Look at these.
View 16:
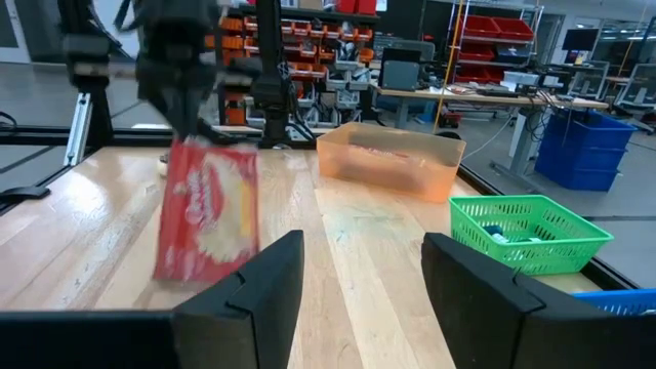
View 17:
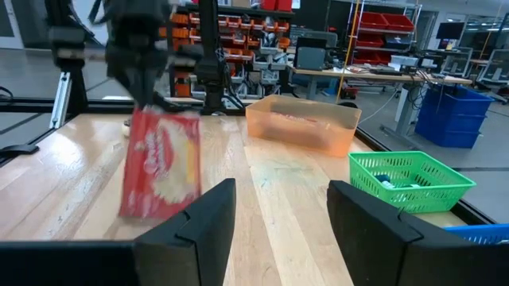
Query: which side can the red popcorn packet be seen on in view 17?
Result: Left
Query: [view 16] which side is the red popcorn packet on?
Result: Left
